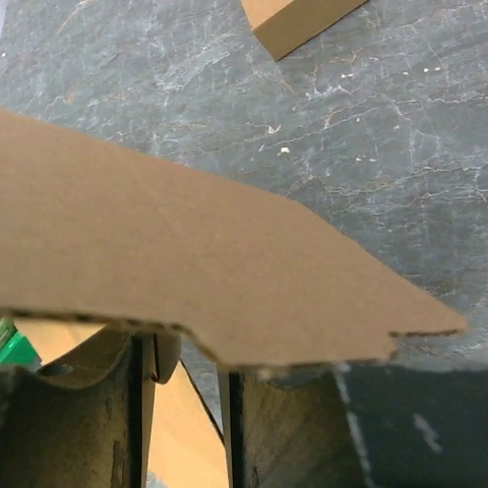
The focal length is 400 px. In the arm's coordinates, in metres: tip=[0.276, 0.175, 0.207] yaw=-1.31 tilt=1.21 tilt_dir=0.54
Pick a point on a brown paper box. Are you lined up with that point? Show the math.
Brown paper box: at (284, 24)
Where the gripper would land if lowered vertically: (339, 314)
Error right in the picture: about -0.007 m
Error up in the picture: about 0.234 m
Picture right, in the arm's axes = (cos(yaw), sin(yaw)) = (cos(-1.31), sin(-1.31)) = (0.258, -0.966)
Picture up, in the arm's axes = (-sin(yaw), cos(yaw)) = (0.966, 0.258)
Move = error right * picture right + error up * picture up = -0.007 * (0.258, -0.966) + 0.234 * (0.966, 0.258) = (0.224, 0.067) m
Goal = tip + move = (0.276, 0.175) + (0.224, 0.067) = (0.500, 0.242) m
Distance to move = sqrt(0.224^2 + 0.067^2) = 0.234 m
Lined up (within 0.02 m)? 0.234 >= 0.02, so no
